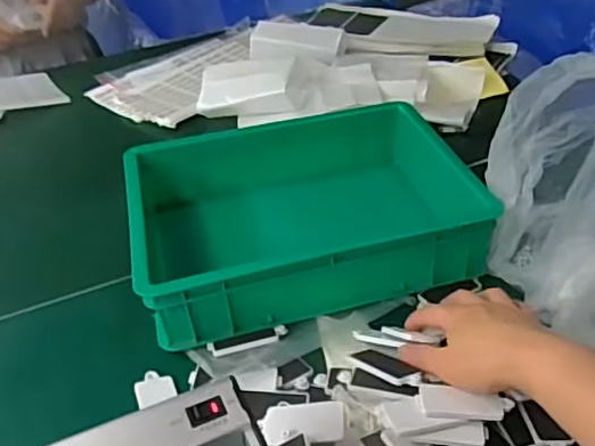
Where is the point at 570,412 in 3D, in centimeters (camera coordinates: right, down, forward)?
(17.2, 11.9, 39.5)

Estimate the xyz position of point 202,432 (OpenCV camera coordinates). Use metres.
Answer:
(-0.052, 0.116, 0.356)

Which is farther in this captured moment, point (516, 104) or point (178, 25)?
point (178, 25)

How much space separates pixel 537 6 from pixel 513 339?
1.053 meters

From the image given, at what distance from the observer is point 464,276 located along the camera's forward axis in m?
0.617

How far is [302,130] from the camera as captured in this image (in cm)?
77.6

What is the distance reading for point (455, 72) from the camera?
924 mm

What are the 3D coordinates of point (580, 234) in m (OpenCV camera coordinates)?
(0.233, 0.009, 0.520)

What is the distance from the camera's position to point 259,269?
1.865 ft

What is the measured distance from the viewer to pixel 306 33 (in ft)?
3.304

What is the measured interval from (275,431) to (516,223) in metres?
0.304

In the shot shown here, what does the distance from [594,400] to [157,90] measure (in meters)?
0.753

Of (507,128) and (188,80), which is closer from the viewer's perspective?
(507,128)

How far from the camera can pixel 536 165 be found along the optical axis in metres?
0.589

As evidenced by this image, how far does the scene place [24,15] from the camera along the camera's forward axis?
1099mm

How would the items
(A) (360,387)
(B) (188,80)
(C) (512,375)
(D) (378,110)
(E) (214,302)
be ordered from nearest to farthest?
(C) (512,375) < (A) (360,387) < (E) (214,302) < (D) (378,110) < (B) (188,80)

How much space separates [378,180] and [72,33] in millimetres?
737

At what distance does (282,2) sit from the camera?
5.531ft

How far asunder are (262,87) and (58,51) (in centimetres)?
52.3

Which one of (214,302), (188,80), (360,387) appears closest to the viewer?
(360,387)

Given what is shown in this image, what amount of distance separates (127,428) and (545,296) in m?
0.371

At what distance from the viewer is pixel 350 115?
77.6 cm
